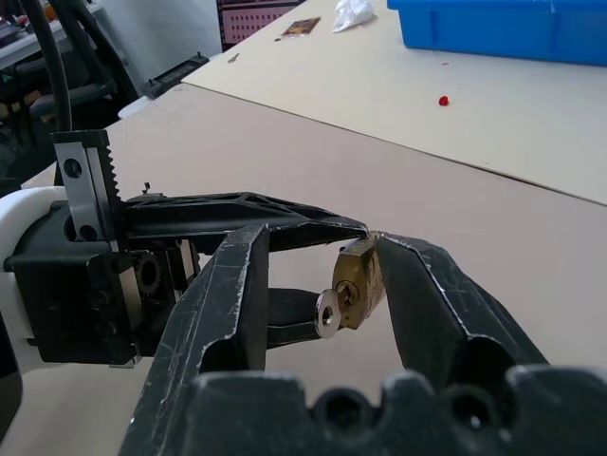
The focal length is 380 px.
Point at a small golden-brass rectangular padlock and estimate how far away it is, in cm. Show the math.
Pixel: (359, 281)
Endpoints: (352, 242), (363, 321)
Size in the image = √((363 − 352)² + (321 − 242)²) = 80 px
Actual size ≈ 2.7 cm
Depth = focal length × actual size ÷ size in the image = 380 × 2.7 ÷ 80 = 12.8 cm
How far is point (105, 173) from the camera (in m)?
0.121
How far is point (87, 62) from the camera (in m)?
1.054
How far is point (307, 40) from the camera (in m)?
0.566
